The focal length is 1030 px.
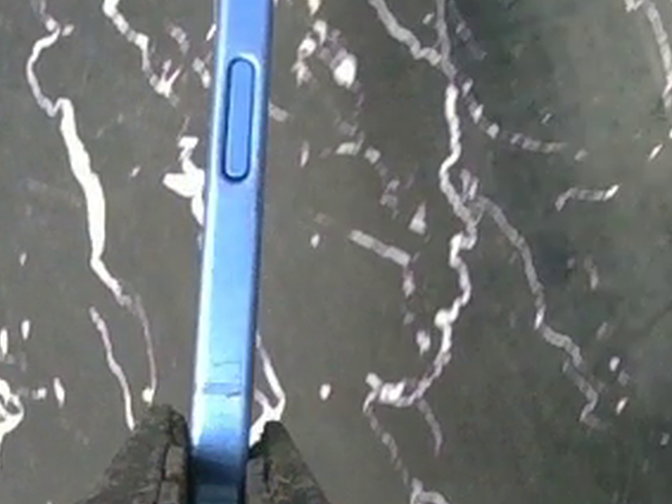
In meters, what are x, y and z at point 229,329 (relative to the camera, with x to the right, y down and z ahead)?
(-0.015, 0.010, 0.138)

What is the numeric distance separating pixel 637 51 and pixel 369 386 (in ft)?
0.329

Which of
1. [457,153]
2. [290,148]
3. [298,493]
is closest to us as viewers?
[298,493]

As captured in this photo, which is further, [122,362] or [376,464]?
[122,362]

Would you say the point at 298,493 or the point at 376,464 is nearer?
the point at 298,493

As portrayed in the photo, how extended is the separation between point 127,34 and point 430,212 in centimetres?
10.6

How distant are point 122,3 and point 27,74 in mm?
44

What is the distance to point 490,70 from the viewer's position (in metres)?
0.240

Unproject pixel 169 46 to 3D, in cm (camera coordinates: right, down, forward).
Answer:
(-4.7, -5.7, 28.6)

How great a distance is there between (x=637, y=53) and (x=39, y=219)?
0.602ft

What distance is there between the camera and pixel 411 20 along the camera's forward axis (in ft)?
0.816

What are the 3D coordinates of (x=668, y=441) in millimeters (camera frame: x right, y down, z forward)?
(71, 41, 226)

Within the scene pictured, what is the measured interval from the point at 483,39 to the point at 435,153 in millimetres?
28

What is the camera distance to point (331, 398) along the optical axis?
0.267 meters

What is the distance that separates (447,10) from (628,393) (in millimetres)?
96

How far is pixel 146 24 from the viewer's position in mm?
289

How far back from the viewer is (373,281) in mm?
259

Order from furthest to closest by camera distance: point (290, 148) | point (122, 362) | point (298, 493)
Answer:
point (122, 362) > point (290, 148) > point (298, 493)

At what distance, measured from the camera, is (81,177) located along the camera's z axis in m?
0.305

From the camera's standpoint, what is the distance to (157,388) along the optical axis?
29.7 centimetres

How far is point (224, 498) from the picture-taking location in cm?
12.9

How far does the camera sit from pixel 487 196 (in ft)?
0.796
